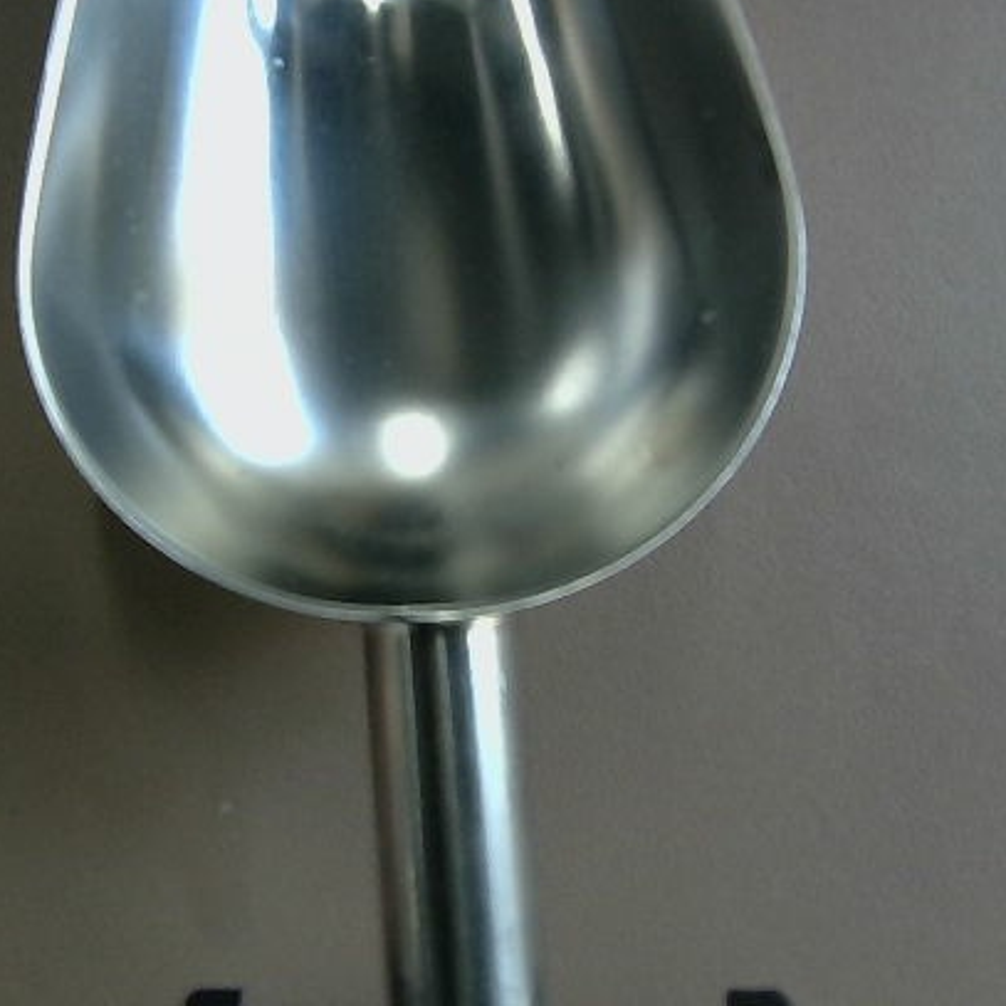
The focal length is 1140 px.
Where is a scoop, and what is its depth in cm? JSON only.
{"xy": [404, 240], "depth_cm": 15.7}
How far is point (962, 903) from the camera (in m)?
0.179
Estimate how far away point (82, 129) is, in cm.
15.3
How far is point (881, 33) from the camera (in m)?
0.187
